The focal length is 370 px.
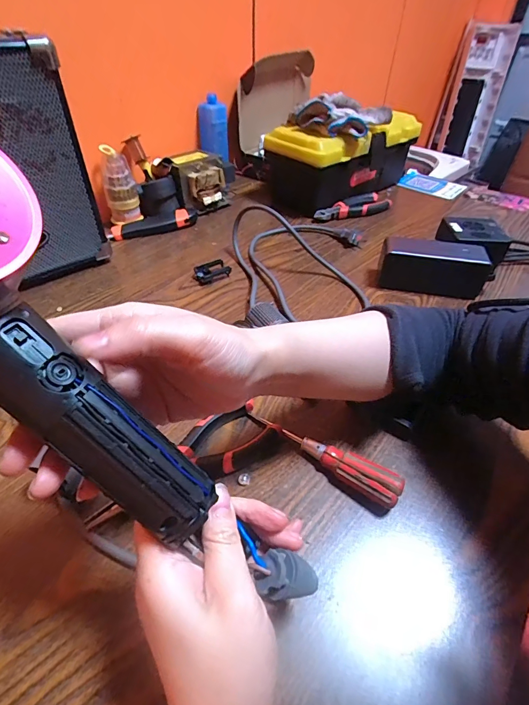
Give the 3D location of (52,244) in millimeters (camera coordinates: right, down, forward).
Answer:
(-270, -137, 475)

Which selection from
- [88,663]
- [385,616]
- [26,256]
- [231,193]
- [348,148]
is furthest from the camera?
[231,193]

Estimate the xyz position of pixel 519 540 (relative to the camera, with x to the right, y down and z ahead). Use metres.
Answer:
(0.186, 0.137, 0.273)

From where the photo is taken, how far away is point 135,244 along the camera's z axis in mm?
575

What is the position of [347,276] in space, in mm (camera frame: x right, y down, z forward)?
(115, -105, 520)

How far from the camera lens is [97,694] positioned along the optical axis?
0.208 metres

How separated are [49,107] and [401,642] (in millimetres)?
563

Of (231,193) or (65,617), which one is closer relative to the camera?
(65,617)

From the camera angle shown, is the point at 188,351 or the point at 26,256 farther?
the point at 188,351

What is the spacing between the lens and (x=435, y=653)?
22.6 centimetres

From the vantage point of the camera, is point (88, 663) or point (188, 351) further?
point (88, 663)

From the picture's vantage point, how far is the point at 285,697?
21.0cm

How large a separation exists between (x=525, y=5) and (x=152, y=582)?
1.559m

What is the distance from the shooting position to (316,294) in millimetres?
499

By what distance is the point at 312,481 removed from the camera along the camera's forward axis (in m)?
0.305

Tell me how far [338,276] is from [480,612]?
393 millimetres

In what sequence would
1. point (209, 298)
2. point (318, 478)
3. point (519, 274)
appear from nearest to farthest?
point (318, 478), point (209, 298), point (519, 274)

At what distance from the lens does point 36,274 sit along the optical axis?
0.485 metres

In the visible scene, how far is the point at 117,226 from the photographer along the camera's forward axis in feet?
1.944

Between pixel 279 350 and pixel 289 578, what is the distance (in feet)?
0.388

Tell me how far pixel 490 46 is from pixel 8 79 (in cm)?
118.9

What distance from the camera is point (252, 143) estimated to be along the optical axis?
0.820 meters

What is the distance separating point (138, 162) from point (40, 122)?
207 millimetres
